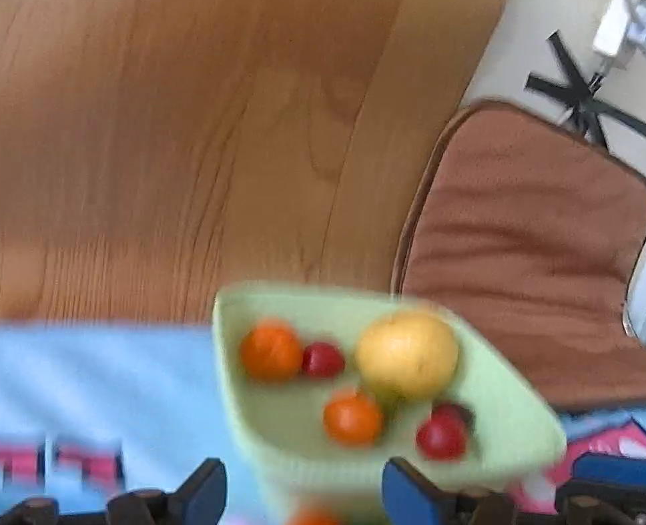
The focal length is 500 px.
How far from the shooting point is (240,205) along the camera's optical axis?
38.8 cm

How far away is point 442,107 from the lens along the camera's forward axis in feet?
1.311

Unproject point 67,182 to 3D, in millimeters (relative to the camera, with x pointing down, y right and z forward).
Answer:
(-65, -182, 326)

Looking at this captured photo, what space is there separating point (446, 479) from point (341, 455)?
0.085 meters

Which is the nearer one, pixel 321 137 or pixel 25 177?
pixel 25 177

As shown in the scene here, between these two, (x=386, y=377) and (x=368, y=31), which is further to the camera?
(x=368, y=31)

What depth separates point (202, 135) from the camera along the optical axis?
347 millimetres

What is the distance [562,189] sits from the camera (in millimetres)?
467

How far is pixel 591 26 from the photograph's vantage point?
1.359 feet

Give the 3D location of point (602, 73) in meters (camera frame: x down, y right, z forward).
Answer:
(-0.211, 0.288, 0.438)

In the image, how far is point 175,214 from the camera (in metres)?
0.371

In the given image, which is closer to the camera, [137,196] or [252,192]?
[137,196]

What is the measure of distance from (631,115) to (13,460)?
649 mm

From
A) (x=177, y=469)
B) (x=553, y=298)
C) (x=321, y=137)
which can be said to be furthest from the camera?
(x=553, y=298)

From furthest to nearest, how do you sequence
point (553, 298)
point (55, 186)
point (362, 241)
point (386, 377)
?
1. point (553, 298)
2. point (362, 241)
3. point (55, 186)
4. point (386, 377)

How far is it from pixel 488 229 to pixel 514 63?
0.163m

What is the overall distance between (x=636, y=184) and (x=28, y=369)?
0.637m

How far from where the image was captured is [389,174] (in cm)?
41.8

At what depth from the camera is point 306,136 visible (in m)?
0.377

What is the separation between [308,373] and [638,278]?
0.564 meters

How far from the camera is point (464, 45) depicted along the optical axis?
36.5 cm

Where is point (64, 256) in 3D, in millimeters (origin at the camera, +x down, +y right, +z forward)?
(-11, -197, 347)

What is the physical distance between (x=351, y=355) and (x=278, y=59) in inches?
8.43
